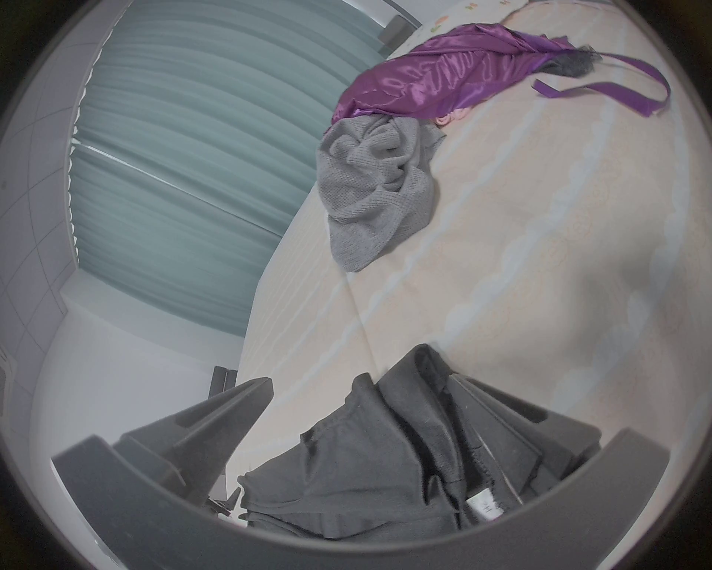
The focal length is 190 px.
Of the spot at (x=361, y=233) and the spot at (x=201, y=165), the one farther from the camera is the spot at (x=201, y=165).
The spot at (x=361, y=233) lies at a distance from the spot at (x=201, y=165) of about 154.6 cm.
The 3D distance between the spot at (x=191, y=233) and the spot at (x=426, y=451) comes to 193.4 cm.
